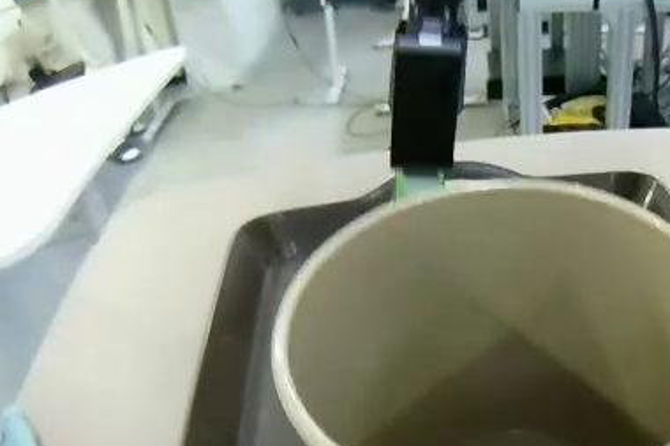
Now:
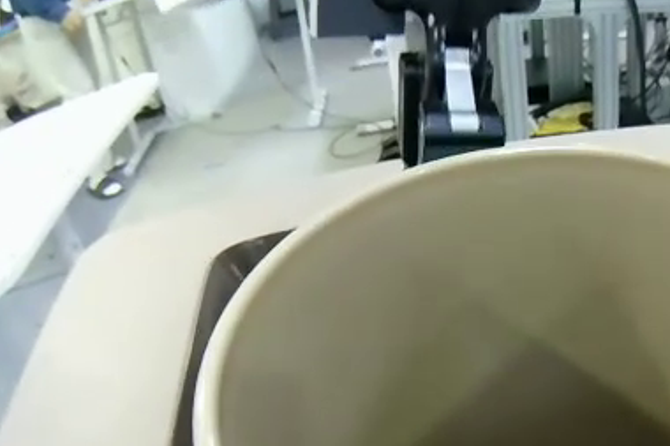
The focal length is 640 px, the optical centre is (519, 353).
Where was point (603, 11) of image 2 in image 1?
[621, 7]
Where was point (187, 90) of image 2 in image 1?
[208, 60]
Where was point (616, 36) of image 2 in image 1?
[633, 32]
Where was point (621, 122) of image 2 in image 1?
[632, 118]
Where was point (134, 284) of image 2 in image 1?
[163, 248]
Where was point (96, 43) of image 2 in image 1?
[122, 8]
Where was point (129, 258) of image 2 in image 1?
[158, 224]
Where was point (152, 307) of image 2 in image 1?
[179, 269]
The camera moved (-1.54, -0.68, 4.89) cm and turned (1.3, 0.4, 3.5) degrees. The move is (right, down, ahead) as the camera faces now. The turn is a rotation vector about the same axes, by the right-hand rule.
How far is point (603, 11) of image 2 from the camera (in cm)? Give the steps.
Same point in image 1: (621, 7)
Lens distortion: too large to triangulate
Depth ≈ 158.7 cm
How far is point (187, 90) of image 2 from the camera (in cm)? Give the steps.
Same point in image 1: (208, 60)
Lens distortion: too large to triangulate
Depth ≈ 315.9 cm
